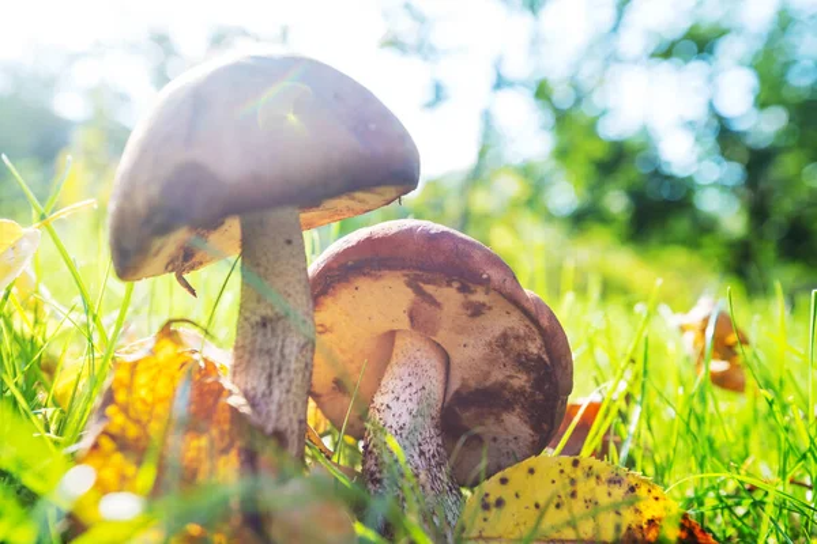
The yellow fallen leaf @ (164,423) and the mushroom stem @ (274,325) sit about 1.5 in from each other.
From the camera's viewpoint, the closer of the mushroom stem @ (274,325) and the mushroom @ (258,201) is the mushroom.
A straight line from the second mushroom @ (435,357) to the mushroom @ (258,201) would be 4.3 in long.
